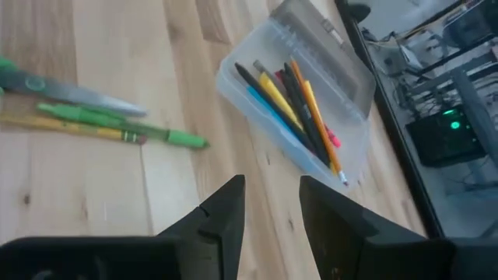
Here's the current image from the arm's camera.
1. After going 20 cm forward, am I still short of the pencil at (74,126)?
no
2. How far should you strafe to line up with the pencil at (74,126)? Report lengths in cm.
left 14.7 cm
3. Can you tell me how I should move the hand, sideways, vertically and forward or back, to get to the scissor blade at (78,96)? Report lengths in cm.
left 15.2 cm, then up 1.9 cm, then forward 11.1 cm
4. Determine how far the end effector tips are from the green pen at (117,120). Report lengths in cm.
around 16.4 cm
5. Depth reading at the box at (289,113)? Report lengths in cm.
around 32.2 cm
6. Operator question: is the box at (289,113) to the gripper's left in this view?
no
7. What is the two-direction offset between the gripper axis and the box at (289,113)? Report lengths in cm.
right 4.1 cm, then down 2.3 cm
